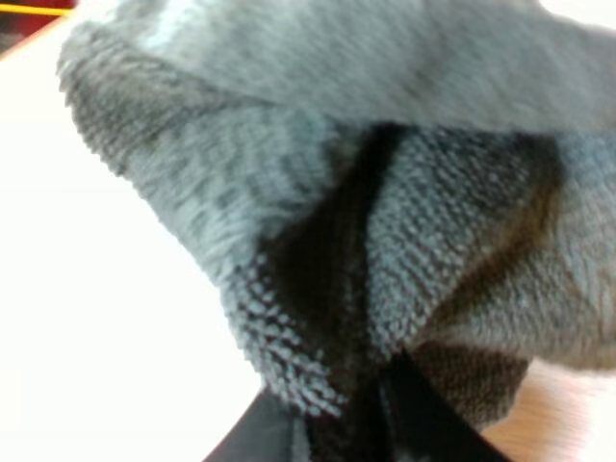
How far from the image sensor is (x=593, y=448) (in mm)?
215

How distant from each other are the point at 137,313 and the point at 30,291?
0.490ft

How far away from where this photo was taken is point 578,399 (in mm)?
223

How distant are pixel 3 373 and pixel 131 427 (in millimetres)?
176

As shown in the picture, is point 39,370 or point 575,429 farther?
point 39,370

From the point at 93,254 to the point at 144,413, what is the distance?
141mm

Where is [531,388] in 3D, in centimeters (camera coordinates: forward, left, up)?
(23.4, -8.6, -5.9)

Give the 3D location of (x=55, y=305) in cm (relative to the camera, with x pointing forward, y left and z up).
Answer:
(46.0, 20.2, -5.1)

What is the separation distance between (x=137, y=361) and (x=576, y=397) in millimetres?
266

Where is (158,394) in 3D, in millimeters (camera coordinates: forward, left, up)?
(361, 96, -94)

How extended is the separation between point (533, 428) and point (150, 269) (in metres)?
0.265

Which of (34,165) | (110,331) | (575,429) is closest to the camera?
(575,429)

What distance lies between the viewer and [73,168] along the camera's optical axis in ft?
1.645

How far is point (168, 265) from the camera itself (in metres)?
0.388

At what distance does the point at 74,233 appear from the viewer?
0.472 m

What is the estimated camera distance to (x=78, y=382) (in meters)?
0.413

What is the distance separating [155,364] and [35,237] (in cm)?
21.4

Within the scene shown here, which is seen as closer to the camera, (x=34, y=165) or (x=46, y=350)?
(x=46, y=350)

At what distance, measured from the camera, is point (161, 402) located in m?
0.358

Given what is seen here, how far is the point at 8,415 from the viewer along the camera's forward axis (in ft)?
1.494

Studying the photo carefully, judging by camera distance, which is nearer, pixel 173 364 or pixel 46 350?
pixel 173 364

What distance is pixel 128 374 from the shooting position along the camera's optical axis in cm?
38.3

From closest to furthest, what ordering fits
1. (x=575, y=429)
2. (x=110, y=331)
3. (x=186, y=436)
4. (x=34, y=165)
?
(x=575, y=429) → (x=186, y=436) → (x=110, y=331) → (x=34, y=165)
